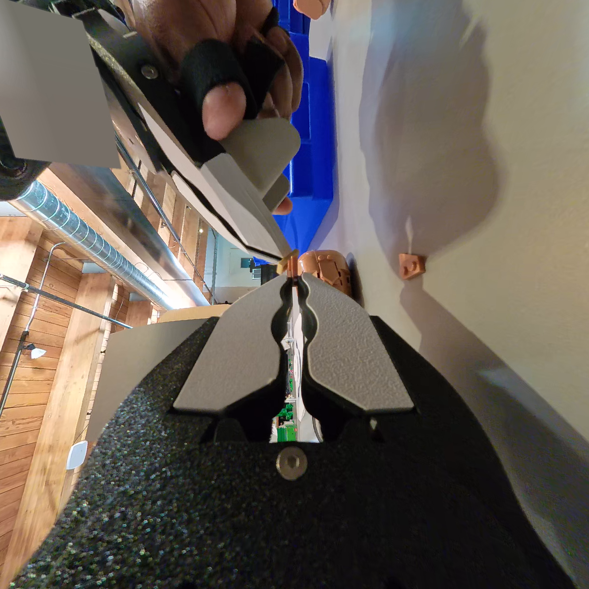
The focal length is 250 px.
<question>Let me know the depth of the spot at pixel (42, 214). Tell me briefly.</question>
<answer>That's 2010 mm.</answer>
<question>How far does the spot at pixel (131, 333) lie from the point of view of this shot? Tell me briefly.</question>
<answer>Depth: 704 mm.</answer>
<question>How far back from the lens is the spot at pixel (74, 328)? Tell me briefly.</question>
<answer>It's about 3246 mm away.</answer>
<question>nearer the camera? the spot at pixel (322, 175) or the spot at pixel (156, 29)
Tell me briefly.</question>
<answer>The closer one is the spot at pixel (156, 29).</answer>
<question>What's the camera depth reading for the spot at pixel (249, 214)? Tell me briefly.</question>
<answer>It's 118 mm away.</answer>
